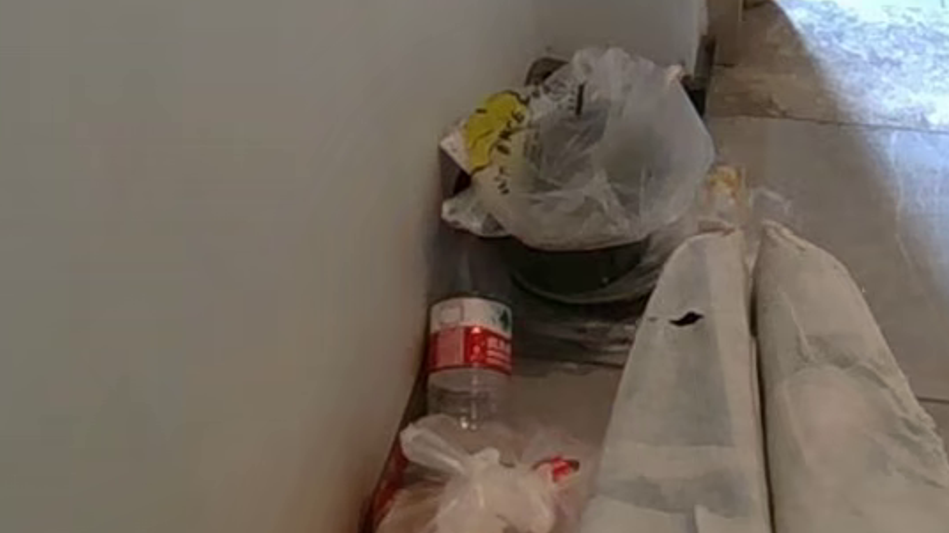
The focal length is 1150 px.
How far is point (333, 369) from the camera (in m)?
0.739
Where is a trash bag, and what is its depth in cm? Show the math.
Position in the image: (585, 149)
Endpoints: (445, 153), (712, 146)
Apparent span = √((712 - 445)² + (153 - 146)²) = 267 px
Real span ≈ 21.3 cm
Depth = focal length · real span / apparent span = 1150 · 21.3 / 267 = 91.7 cm
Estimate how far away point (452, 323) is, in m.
0.924
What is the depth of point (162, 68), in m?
0.492
